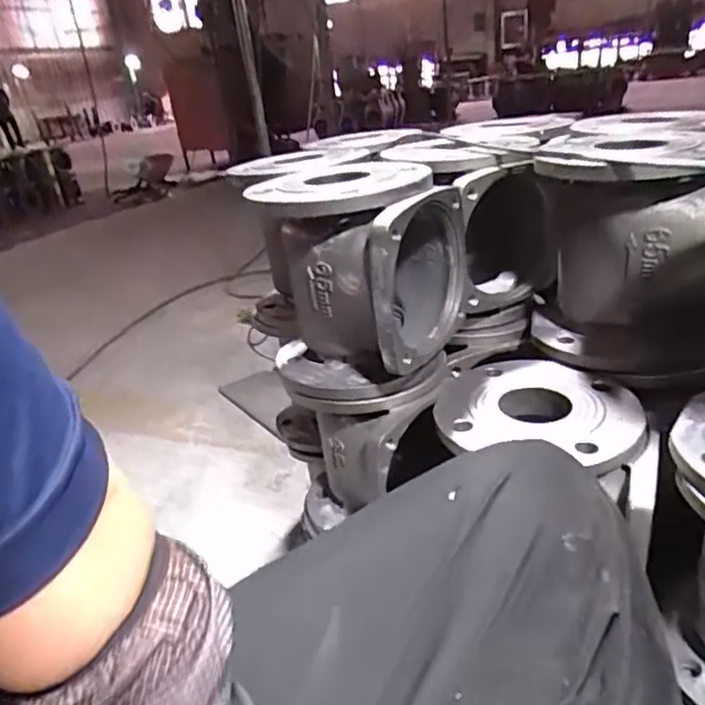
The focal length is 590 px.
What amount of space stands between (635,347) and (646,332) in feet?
0.062

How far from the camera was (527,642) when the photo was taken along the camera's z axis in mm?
315

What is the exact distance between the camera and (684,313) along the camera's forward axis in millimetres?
528

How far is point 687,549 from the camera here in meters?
0.640

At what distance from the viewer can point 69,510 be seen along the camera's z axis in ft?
0.701

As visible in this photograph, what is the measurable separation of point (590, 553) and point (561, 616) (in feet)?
0.122

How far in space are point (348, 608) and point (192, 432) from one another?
1.056 meters

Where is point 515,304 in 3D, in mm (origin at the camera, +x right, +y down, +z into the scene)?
(189, -56, 692)

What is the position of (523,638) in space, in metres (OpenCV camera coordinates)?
(0.091, 0.152, 0.315)

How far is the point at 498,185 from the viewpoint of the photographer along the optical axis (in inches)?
25.01

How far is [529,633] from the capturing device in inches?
12.47

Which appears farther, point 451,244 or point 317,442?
point 317,442

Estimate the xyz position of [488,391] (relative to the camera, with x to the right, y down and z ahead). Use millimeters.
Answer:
(130, 38, 570)

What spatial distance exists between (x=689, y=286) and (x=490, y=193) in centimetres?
23.0

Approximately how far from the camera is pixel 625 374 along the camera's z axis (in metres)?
0.566

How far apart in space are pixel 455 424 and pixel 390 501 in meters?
0.172

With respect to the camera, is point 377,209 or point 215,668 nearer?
point 215,668

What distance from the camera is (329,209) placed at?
1.644 ft

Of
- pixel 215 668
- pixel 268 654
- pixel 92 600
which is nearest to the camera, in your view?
pixel 92 600

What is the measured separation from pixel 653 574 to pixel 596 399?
0.883ft

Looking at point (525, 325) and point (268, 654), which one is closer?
point (268, 654)

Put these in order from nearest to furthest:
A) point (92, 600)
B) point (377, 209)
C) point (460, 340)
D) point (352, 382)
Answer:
point (92, 600)
point (377, 209)
point (352, 382)
point (460, 340)

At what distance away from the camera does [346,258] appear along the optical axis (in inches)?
20.76
